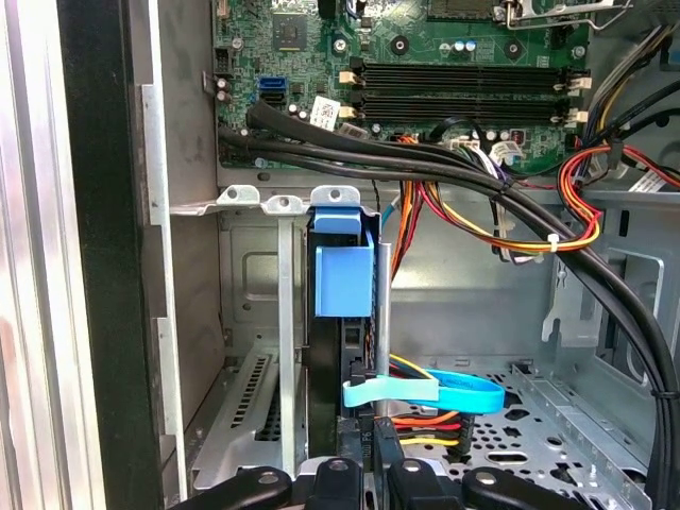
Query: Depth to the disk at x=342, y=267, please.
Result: ~154 millimeters.
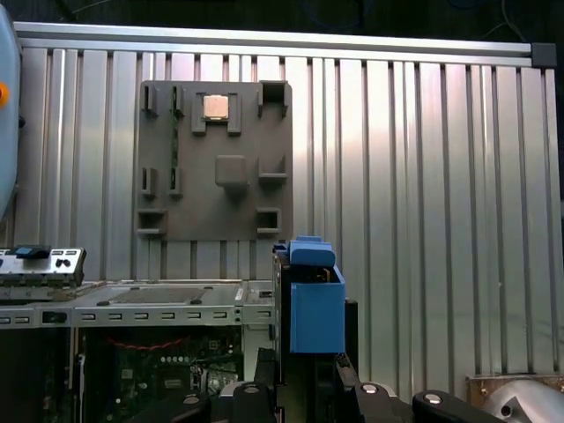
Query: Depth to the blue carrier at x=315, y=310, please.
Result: ~128 millimeters.
